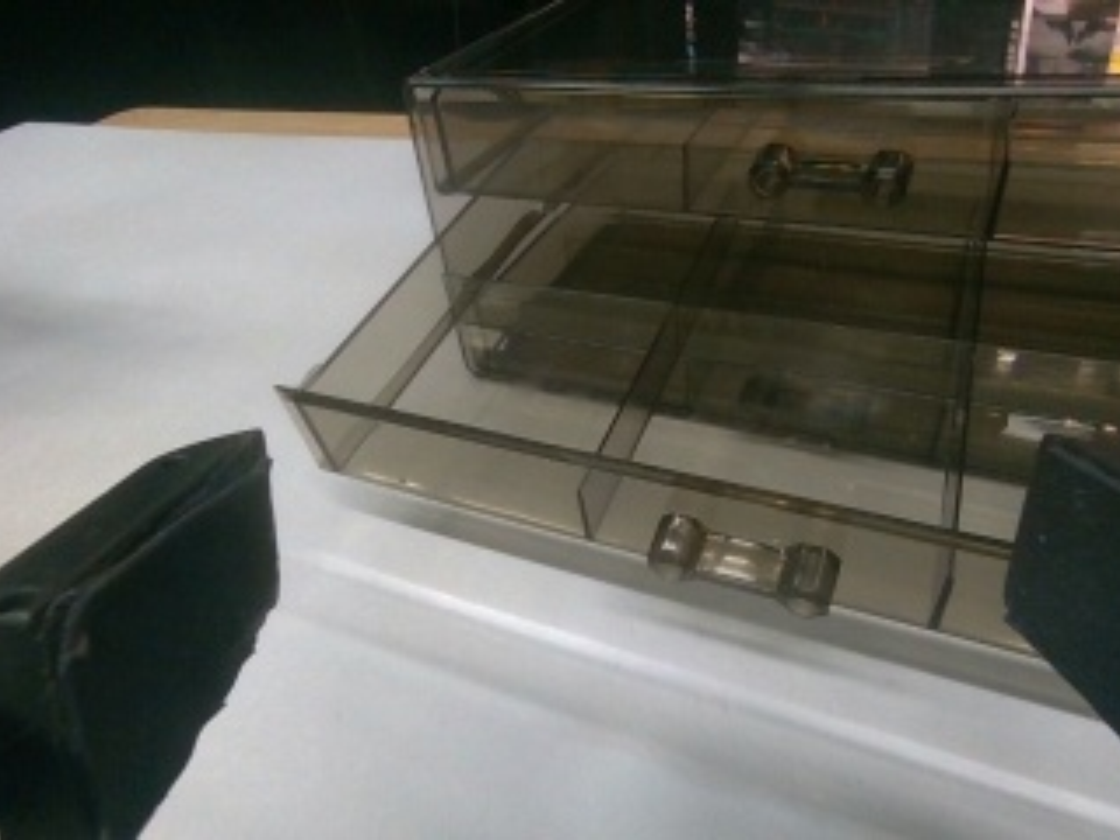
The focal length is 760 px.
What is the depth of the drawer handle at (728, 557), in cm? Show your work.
Actual size ≈ 3.3 cm
Endpoints: (656, 537), (831, 587)
Size in the image = sqrt((831 - 656)^2 + (587 - 537)^2) = 182 px
Depth = focal length * actual size / size in the image = 760 * 3.3 / 182 = 13.8 cm
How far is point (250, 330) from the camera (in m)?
0.32
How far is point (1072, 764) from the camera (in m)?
0.15
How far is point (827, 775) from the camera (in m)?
0.16
